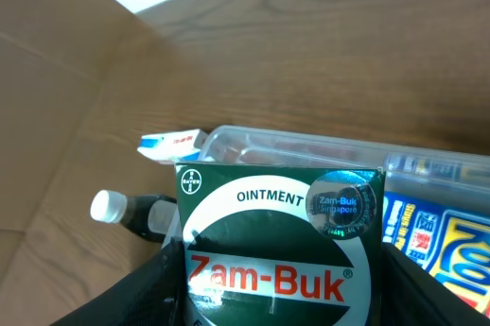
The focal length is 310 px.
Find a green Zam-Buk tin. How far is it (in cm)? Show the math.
Position in the image: (281, 234)
Edges: (184, 244), (380, 244)
Apparent span = 380 − 184 = 196 px
Real span ≈ 5.3 cm
Distance = focal length × real span ÷ apparent span = 310 × 5.3 ÷ 196 = 8.4 cm
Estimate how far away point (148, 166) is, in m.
0.491
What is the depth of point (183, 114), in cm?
48.6
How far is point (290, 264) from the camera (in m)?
0.080
